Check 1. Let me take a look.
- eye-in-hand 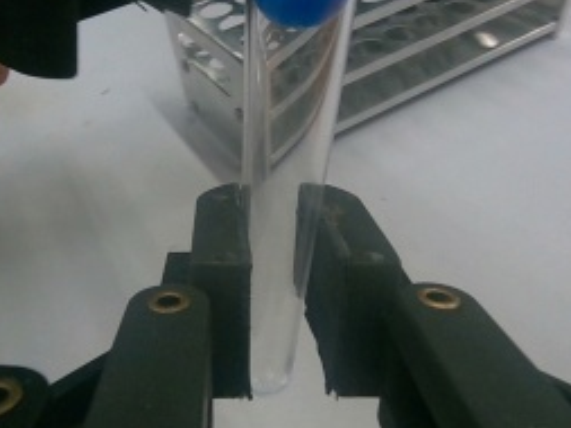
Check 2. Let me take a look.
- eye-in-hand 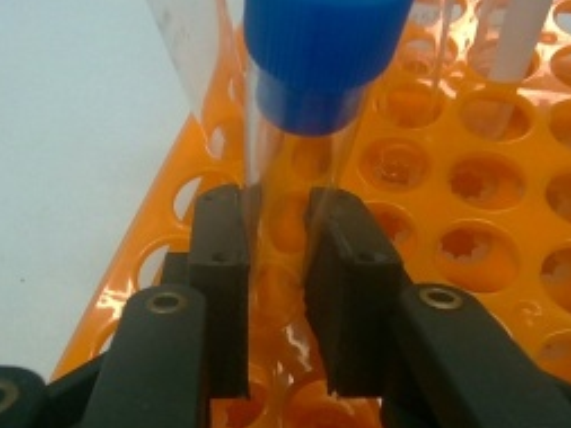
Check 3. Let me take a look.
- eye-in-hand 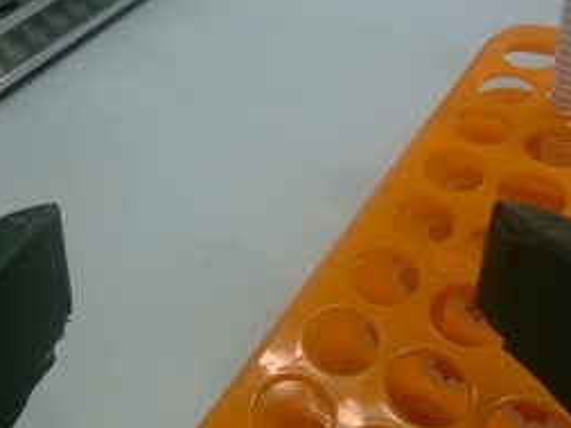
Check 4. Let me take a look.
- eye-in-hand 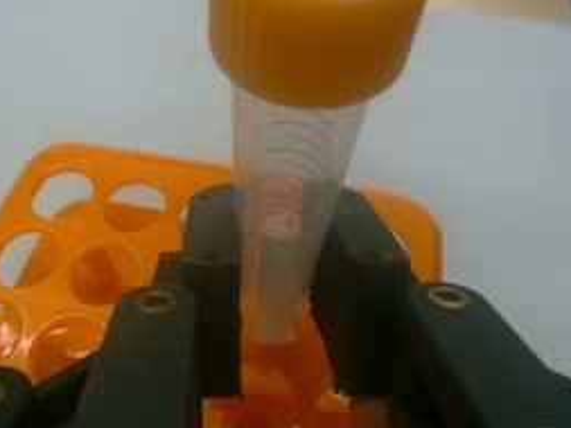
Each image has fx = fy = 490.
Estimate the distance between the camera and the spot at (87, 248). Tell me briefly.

The depth is 5.0in.

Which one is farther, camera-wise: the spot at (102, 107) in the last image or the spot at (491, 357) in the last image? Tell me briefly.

The spot at (102, 107) in the last image is further.

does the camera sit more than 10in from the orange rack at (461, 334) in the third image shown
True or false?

False

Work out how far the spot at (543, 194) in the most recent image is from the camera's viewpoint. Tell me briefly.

Roughly 8.1in.

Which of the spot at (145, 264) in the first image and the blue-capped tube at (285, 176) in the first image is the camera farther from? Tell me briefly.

That's the spot at (145, 264) in the first image.

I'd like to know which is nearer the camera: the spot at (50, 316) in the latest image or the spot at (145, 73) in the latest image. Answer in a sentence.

It looks like the spot at (50, 316) in the latest image is nearer.

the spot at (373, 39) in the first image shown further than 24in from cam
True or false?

False

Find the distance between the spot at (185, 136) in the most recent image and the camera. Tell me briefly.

Close to 8.6in.

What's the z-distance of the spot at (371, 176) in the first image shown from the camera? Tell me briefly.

I'd estimate 10.8in.

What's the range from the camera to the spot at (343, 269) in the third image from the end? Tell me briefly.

Looks like 3.0in.

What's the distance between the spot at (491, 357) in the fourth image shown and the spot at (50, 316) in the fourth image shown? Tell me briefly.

Close to 3.9in.

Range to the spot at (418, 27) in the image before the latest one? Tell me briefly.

It's 11.8in away.

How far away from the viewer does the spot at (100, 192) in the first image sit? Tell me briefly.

Roughly 11.2in from the viewpoint.

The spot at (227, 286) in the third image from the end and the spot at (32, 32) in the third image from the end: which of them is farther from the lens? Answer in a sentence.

The spot at (32, 32) in the third image from the end is further.

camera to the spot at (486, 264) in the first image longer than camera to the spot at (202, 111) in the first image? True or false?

False

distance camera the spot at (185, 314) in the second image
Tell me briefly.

I'd estimate 2.7in.

